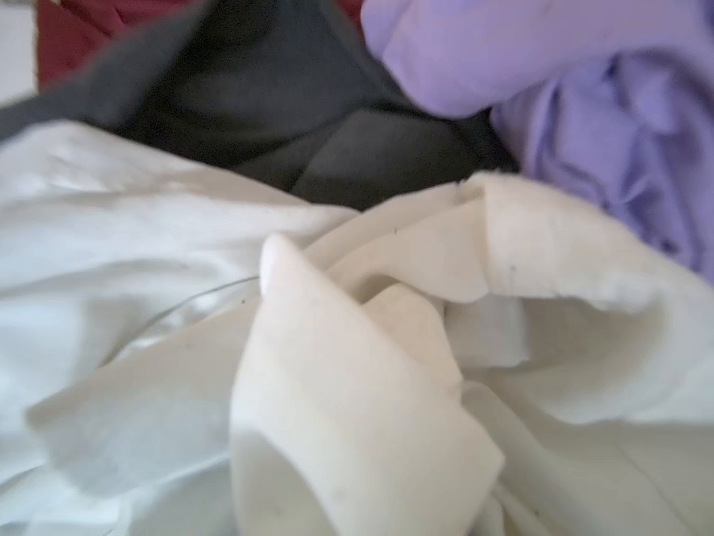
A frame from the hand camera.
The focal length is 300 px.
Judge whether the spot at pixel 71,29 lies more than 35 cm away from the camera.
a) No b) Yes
a
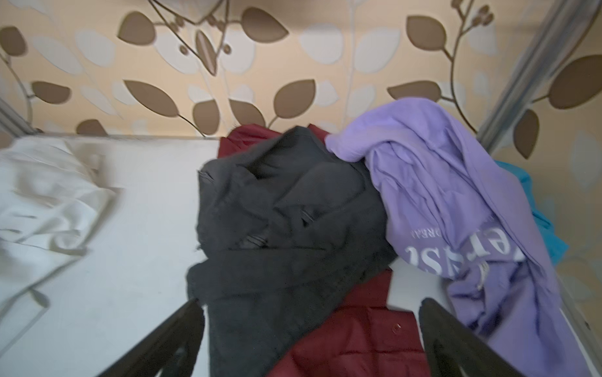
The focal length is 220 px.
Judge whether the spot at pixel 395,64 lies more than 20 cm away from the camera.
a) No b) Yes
b
